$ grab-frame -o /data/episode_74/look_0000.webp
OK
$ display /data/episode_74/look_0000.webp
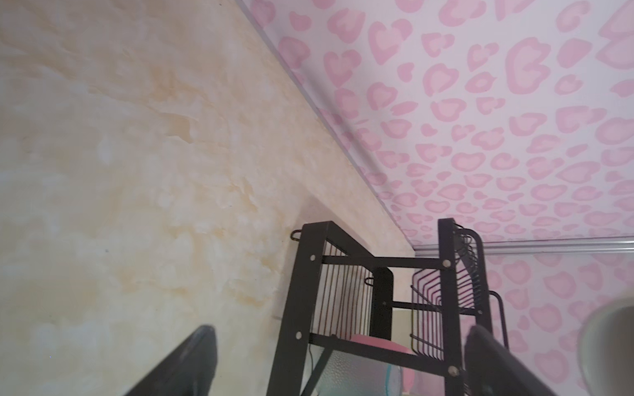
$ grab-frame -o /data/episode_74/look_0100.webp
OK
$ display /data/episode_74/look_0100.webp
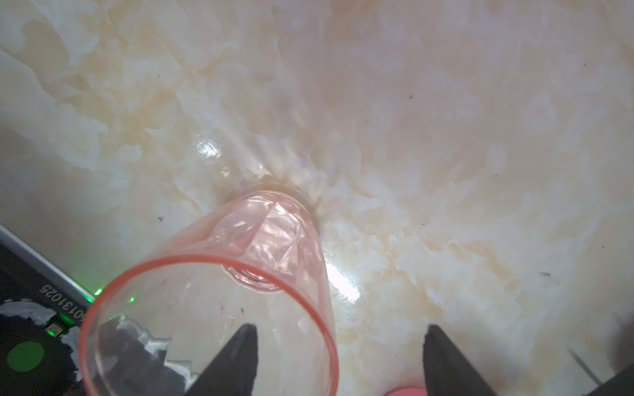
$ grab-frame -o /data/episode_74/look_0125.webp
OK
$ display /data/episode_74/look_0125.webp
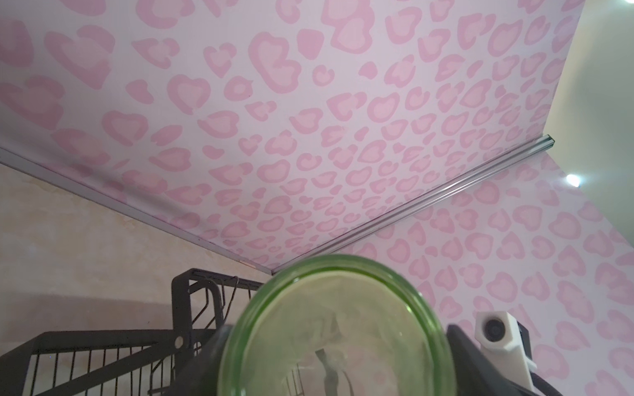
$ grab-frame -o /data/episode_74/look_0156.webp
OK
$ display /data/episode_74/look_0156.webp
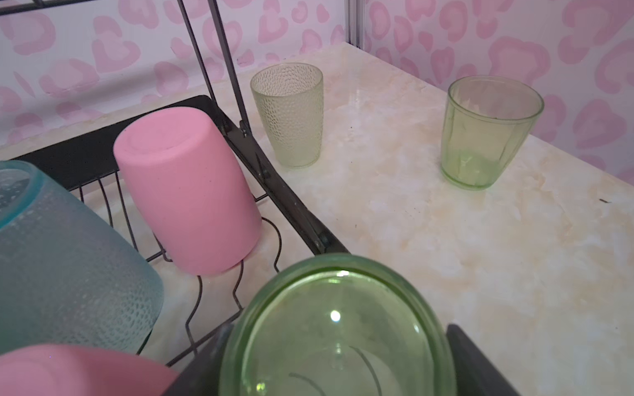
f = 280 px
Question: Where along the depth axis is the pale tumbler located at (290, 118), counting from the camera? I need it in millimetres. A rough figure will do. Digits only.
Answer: 286

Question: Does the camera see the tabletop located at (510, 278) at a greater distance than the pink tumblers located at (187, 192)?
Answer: yes

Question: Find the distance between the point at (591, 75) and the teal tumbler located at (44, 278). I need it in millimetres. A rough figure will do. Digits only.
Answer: 538

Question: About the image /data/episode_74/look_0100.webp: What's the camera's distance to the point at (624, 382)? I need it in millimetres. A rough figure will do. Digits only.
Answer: 166

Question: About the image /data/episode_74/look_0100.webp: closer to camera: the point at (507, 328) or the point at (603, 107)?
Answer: point at (603, 107)

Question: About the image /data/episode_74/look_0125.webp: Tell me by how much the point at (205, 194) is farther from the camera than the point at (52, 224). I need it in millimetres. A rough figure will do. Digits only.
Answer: 187

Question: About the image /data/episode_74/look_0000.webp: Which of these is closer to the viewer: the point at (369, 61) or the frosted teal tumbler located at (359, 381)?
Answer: frosted teal tumbler located at (359, 381)

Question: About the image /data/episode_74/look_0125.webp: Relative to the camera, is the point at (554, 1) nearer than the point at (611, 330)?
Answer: yes

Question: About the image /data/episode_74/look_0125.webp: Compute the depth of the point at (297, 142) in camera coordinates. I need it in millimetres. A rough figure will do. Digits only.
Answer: 572

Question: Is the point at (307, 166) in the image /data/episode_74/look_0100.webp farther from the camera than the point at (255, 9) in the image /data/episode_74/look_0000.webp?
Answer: no

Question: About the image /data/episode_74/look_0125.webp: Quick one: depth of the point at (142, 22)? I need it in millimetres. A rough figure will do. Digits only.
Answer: 349

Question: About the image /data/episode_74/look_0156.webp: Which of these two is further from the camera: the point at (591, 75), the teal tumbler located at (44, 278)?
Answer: point at (591, 75)

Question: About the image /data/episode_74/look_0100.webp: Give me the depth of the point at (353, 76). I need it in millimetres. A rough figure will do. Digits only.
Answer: 149

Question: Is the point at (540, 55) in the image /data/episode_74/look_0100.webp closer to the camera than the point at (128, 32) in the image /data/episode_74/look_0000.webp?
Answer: yes

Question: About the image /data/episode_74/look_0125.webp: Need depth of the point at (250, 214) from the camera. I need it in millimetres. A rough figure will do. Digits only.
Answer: 712

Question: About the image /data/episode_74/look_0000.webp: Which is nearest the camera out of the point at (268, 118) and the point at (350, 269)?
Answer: point at (268, 118)

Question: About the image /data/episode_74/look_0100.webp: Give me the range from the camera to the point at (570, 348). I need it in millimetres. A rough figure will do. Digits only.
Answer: 197

